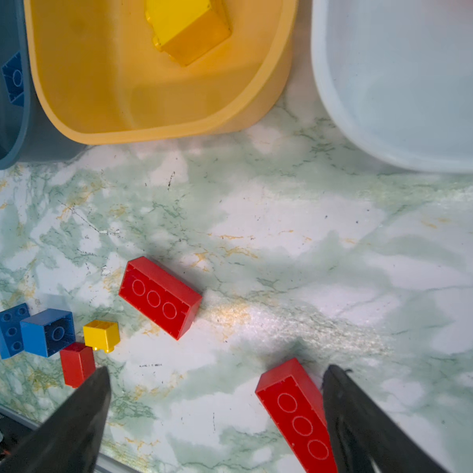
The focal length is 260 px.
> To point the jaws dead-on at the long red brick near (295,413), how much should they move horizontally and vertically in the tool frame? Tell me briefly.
Go 5.5 cm right and 9.4 cm down.
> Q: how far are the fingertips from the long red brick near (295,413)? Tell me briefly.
Roughly 11.8 cm.
